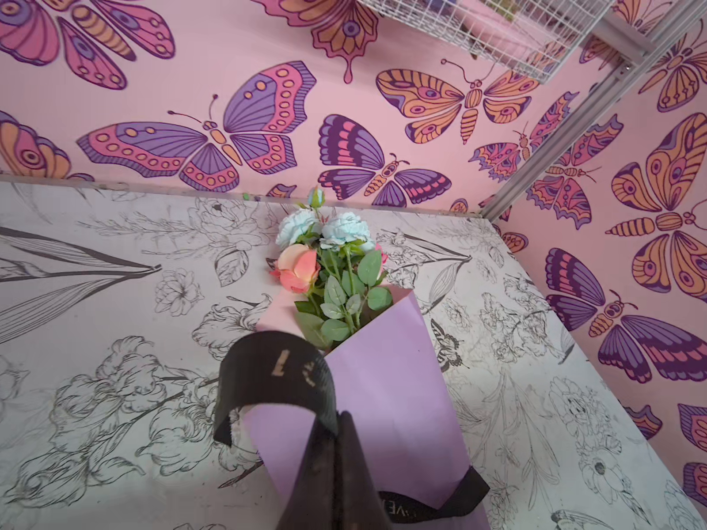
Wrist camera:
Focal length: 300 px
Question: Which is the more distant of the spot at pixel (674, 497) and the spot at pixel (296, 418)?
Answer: spot at pixel (674, 497)

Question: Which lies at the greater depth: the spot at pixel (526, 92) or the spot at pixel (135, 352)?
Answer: spot at pixel (526, 92)

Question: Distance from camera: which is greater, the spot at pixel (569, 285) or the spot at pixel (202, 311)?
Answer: spot at pixel (569, 285)

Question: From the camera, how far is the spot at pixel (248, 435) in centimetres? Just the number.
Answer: 31.0

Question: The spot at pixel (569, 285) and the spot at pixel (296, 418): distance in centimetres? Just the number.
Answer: 71.3

